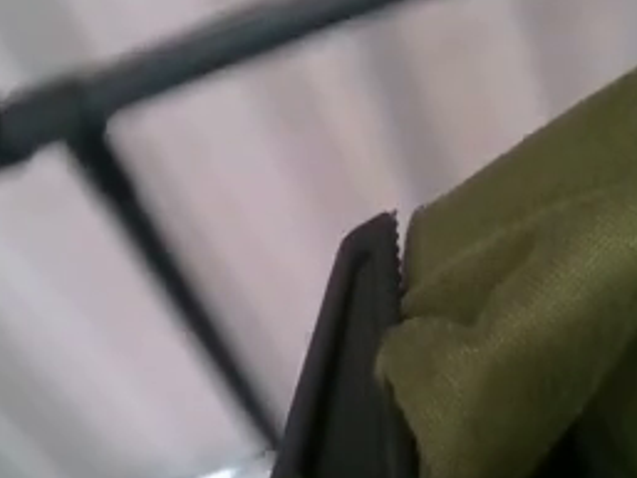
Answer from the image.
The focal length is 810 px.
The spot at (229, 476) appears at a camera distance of 155cm.
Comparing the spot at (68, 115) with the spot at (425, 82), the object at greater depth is the spot at (425, 82).
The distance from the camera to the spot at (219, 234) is 124cm.
